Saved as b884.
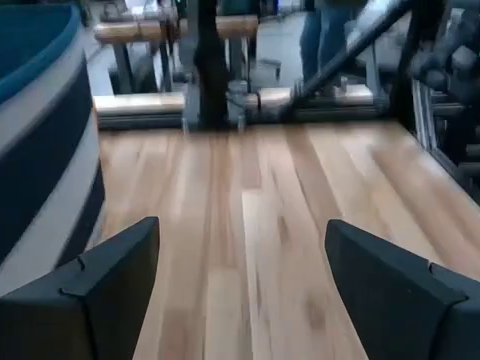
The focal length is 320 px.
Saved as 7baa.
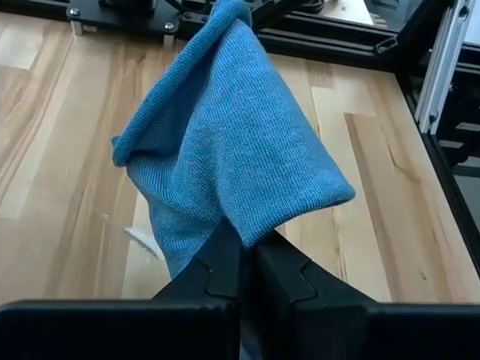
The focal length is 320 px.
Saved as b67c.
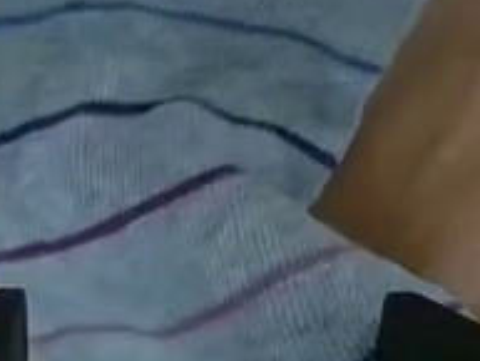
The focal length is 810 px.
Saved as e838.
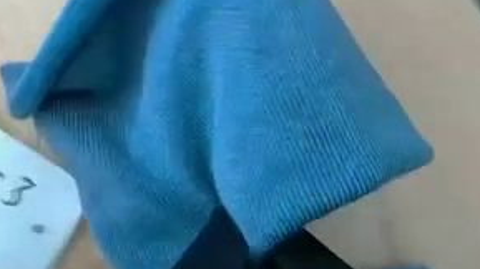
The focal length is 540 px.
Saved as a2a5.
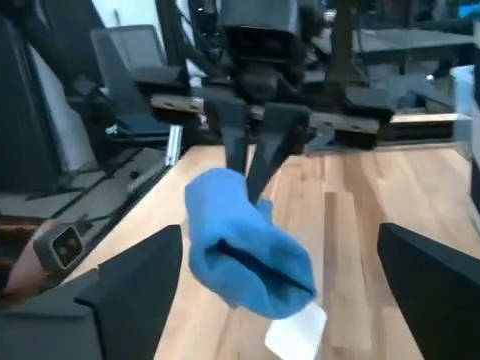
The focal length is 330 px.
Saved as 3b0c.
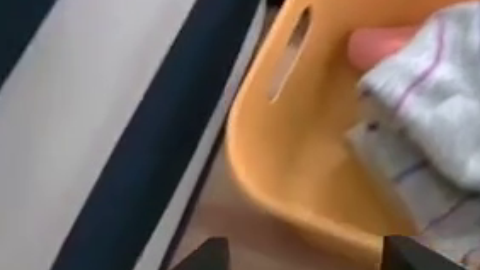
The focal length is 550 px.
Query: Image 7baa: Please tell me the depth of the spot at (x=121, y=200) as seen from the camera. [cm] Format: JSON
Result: {"result_cm": 26.1}
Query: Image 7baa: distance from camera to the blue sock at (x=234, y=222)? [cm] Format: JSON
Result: {"result_cm": 8.9}
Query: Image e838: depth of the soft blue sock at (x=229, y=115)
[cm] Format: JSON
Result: {"result_cm": 9.9}
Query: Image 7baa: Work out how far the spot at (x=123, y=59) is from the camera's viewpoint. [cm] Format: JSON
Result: {"result_cm": 34.7}
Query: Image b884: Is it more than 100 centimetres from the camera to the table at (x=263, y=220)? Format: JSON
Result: {"result": false}
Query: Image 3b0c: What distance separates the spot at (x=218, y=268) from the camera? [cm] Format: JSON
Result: {"result_cm": 8.7}
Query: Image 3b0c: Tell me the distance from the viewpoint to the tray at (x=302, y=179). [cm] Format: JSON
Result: {"result_cm": 26.7}
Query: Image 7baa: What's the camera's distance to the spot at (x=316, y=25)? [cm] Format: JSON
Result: {"result_cm": 43.6}
